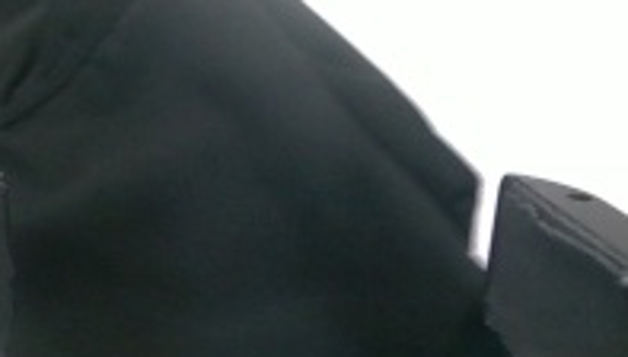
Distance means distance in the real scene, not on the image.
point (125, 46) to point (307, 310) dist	8.2 cm
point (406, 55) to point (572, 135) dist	4.6 cm
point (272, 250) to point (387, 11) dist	9.3 cm
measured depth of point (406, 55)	19.8 cm
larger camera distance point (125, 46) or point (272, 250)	point (125, 46)
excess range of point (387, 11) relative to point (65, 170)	5.0 cm
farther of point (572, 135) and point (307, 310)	point (572, 135)
